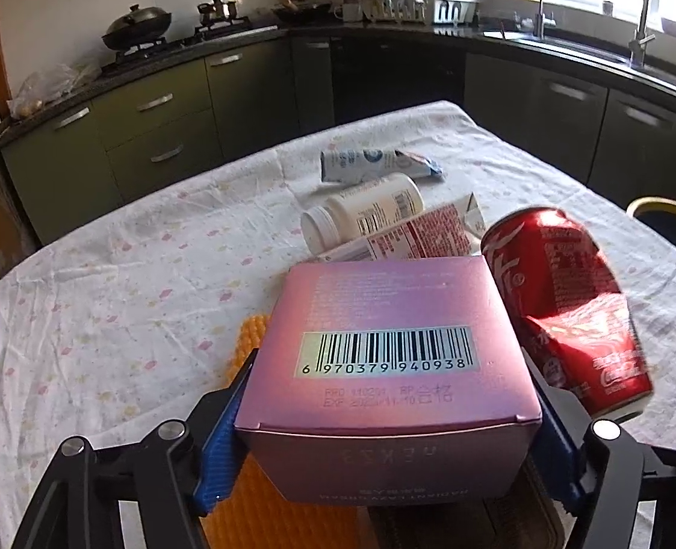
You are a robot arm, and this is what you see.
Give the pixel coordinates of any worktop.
<116, 324>

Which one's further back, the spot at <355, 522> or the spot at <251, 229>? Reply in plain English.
Farther: the spot at <251, 229>

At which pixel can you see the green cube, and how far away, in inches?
No green cube in view, so I can't say.

